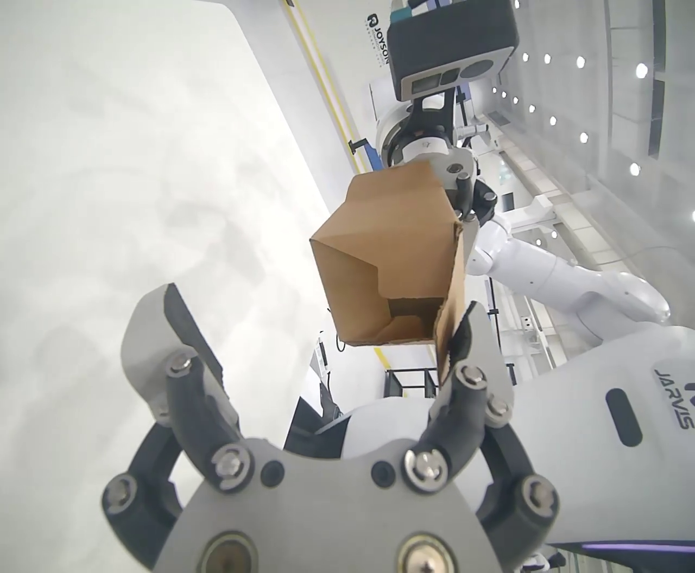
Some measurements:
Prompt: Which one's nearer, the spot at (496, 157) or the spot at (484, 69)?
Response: The spot at (484, 69)

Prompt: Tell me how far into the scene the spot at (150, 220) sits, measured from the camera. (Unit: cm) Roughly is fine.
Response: 28cm

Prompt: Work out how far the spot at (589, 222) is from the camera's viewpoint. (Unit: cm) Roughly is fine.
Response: 416cm

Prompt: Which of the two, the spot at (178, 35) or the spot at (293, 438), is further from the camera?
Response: The spot at (293, 438)

